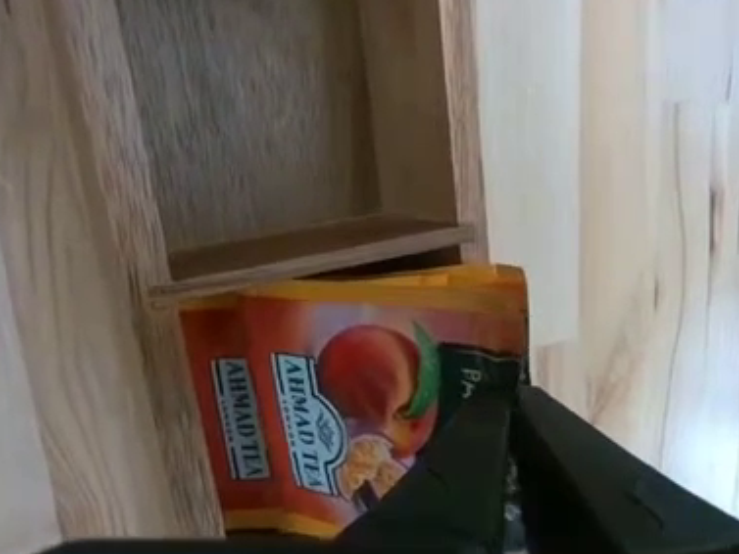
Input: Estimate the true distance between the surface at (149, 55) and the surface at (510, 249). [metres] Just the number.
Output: 0.122
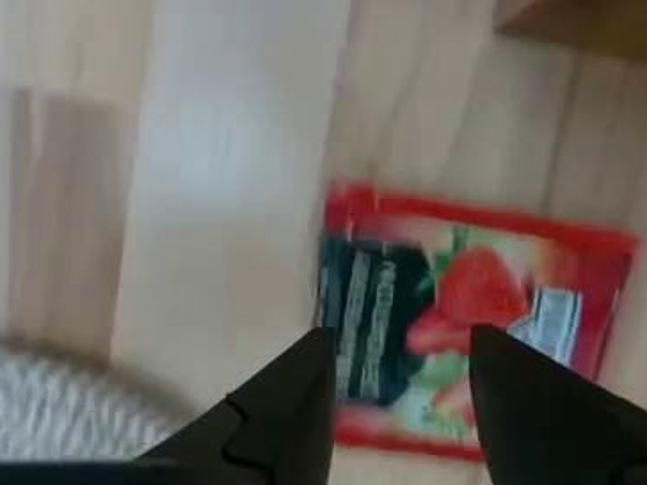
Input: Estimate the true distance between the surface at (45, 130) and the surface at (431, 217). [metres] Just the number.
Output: 0.093
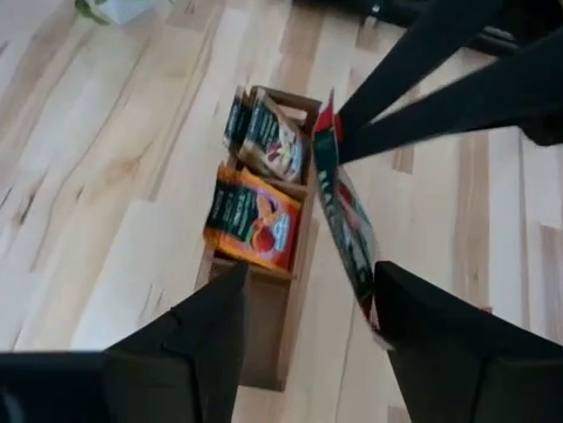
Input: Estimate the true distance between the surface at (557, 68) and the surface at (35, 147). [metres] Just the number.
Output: 0.393
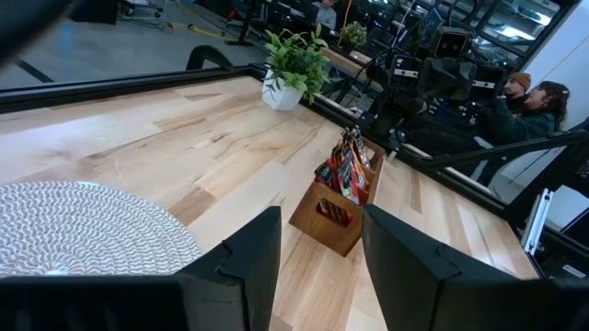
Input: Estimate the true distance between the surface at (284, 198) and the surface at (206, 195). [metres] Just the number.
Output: 0.105
